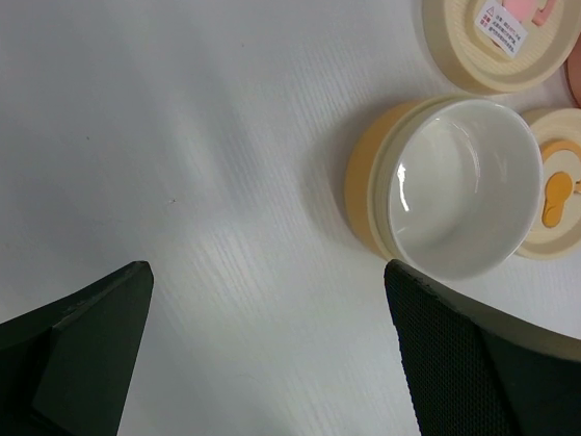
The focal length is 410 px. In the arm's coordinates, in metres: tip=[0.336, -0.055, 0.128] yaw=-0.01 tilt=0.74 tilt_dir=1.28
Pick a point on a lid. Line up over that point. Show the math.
Lid: pixel (560, 228)
Going straight down, the gripper lands at: (222, 221)
Offset right in the image: about 0.265 m
Offset up in the image: about -0.015 m
Image right, in the arm's axes = (cos(yaw), sin(yaw)) = (cos(-0.01), sin(-0.01)) = (1.000, -0.010)
Image up, in the arm's axes = (-sin(yaw), cos(yaw)) = (0.010, 1.000)
Move = offset right * image right + offset up * image up = 0.265 * (1.000, -0.010) + (-0.015) * (0.010, 1.000) = (0.265, -0.018) m
New position = tip + move = (0.336, -0.055) + (0.265, -0.018) = (0.601, -0.073) m
Distance to move = sqrt(0.265^2 + (-0.018)^2) = 0.266 m
Lined up before the move (within 0.02 m)? 0.266 >= 0.02, so no
